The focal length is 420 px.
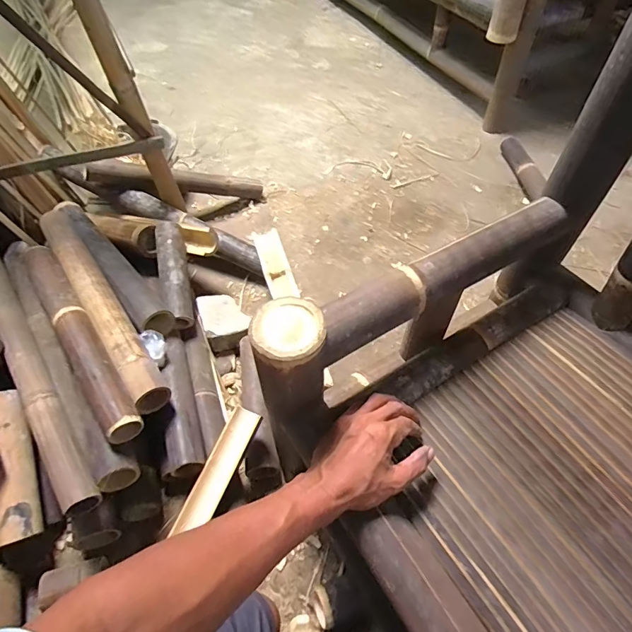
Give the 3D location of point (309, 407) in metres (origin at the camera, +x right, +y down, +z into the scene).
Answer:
(-0.007, 0.112, 0.520)

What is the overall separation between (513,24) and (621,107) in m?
1.038

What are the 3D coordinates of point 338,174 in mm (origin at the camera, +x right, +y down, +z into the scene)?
(75, -477, 1435)

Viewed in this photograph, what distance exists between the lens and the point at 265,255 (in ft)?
3.481

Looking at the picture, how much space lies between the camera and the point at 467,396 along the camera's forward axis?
56.2 cm

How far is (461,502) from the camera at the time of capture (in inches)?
19.13

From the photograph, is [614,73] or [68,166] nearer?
[614,73]

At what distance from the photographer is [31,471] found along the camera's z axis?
684 millimetres

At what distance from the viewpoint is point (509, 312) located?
624 mm

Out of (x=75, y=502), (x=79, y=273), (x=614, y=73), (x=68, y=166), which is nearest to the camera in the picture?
(x=614, y=73)

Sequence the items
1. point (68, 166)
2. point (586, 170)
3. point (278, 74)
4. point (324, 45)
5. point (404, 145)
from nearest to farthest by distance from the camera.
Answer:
point (586, 170) → point (68, 166) → point (404, 145) → point (278, 74) → point (324, 45)

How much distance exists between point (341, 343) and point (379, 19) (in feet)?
7.012

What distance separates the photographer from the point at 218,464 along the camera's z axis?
2.382ft

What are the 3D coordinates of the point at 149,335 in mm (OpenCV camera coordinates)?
(-318, 37, 811)

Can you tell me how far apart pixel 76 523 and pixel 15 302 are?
1.425 ft

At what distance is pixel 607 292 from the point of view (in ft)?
1.975

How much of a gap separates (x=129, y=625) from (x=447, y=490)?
34.6 centimetres

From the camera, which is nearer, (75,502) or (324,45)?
(75,502)

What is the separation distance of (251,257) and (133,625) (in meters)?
0.888

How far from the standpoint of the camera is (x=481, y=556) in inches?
17.82

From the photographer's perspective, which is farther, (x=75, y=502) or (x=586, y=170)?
(x=75, y=502)

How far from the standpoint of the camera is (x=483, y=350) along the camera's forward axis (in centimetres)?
60.3

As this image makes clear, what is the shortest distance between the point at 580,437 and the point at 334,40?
2.203m
